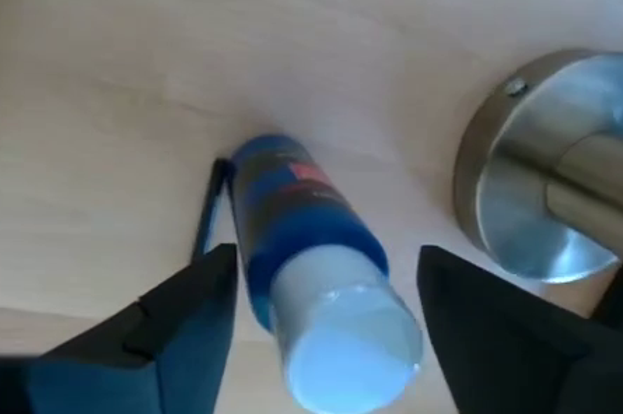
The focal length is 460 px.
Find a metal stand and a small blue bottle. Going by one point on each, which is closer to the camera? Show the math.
Metal stand: pixel (587, 176), depth ≈ 16.1 cm
Small blue bottle: pixel (314, 267), depth ≈ 9.0 cm
Comparison: 9.0 < 16.1
Closer: small blue bottle
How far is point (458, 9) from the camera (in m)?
0.16
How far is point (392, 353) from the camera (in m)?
0.08
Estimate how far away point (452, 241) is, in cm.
20.0
